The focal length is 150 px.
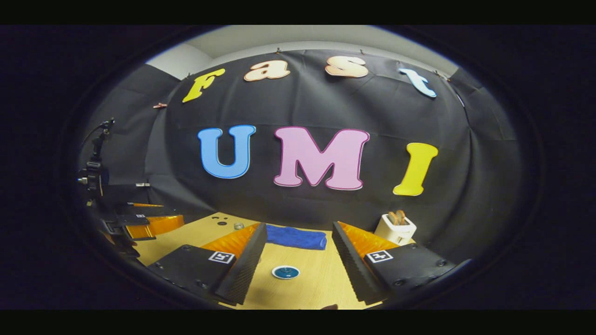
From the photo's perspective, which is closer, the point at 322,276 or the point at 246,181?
the point at 322,276

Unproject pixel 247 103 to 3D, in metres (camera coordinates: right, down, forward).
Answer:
(-0.278, -0.418, 0.687)

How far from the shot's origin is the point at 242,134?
0.696m

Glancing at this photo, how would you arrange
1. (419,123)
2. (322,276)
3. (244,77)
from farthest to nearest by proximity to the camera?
(244,77)
(419,123)
(322,276)

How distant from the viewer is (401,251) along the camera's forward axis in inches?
2.55

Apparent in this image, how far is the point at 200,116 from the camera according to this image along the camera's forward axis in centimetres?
73.3

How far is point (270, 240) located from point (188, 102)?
1.192m

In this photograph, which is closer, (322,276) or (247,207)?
(322,276)

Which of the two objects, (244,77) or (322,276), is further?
(244,77)

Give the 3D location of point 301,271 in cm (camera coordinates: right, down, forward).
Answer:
(0.7, 42.3, 43.7)

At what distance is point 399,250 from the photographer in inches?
2.63

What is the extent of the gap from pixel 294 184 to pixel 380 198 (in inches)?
16.51

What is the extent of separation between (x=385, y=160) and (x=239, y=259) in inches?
26.84

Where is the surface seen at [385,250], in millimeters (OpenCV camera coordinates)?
(56, 59, 71)

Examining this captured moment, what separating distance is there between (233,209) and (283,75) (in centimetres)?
91.3

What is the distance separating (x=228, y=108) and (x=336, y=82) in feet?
2.001

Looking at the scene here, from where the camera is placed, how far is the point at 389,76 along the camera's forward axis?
54.9 centimetres

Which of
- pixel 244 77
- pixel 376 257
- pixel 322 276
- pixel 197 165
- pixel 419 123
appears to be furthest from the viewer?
pixel 197 165

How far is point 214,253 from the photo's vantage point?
6.8 centimetres

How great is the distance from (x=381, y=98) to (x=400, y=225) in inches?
27.09

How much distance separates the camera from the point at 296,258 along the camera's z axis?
0.521 metres

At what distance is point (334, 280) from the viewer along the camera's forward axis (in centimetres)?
37.3

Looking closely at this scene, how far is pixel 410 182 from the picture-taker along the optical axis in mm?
563
